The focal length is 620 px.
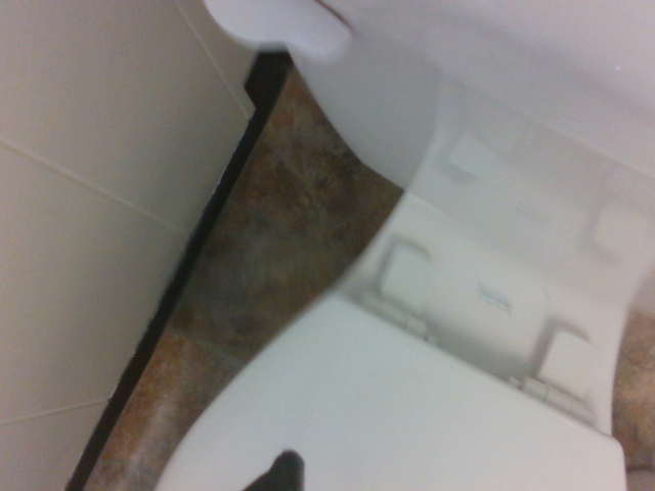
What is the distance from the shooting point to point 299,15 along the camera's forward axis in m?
0.27

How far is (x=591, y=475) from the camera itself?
44.0 centimetres

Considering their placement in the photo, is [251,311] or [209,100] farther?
[251,311]

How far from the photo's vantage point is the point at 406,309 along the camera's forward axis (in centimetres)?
51.1

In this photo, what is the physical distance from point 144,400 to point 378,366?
1.682 ft

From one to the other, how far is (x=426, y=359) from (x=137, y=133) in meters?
0.33

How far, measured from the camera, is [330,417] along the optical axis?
45.8 cm

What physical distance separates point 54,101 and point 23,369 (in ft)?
0.85

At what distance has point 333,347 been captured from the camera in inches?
18.44

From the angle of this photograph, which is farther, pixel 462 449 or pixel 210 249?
pixel 210 249

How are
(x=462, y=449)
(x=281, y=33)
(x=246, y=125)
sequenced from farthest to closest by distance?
(x=246, y=125)
(x=462, y=449)
(x=281, y=33)

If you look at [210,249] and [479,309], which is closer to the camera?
[479,309]

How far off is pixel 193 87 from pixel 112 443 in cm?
51.6

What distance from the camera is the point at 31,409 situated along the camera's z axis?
61.4 cm

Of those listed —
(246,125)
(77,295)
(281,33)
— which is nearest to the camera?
(281,33)

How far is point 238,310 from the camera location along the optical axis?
2.857 feet

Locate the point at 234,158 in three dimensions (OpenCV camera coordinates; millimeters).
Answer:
(-122, -106, 808)

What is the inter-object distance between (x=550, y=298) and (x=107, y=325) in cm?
46.0

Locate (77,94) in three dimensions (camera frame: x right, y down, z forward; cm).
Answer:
(-19.0, -11.0, 47.4)

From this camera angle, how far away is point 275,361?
1.564 ft

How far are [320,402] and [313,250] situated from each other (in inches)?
16.77

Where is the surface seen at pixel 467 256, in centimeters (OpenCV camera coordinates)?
(11.6, 1.4, 52.3)

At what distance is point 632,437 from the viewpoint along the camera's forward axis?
807 millimetres
